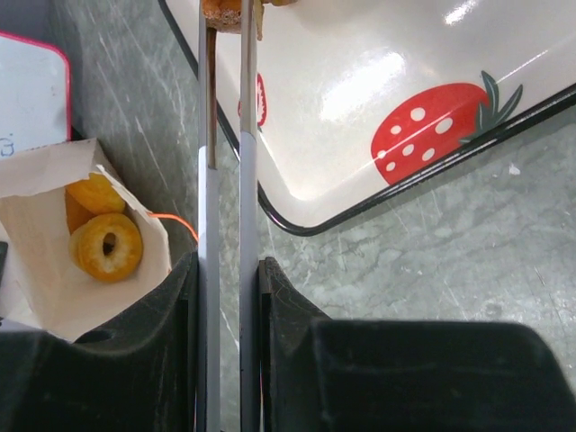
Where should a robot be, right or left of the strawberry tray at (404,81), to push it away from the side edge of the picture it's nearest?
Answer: right
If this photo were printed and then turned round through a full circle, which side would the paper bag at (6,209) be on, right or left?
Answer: left
